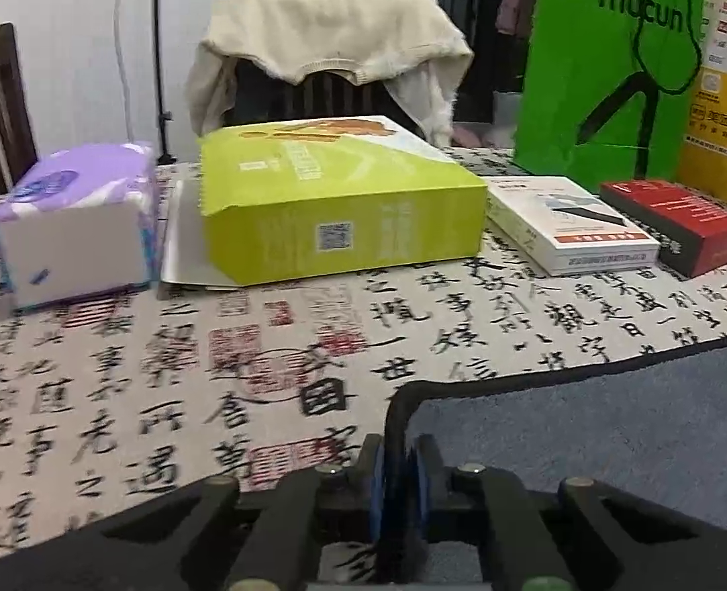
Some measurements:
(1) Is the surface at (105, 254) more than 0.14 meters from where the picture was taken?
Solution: Yes
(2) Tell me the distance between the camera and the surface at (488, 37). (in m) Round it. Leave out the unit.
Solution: 2.83
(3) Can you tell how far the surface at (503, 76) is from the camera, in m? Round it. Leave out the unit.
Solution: 2.96
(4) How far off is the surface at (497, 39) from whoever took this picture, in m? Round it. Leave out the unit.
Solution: 2.83
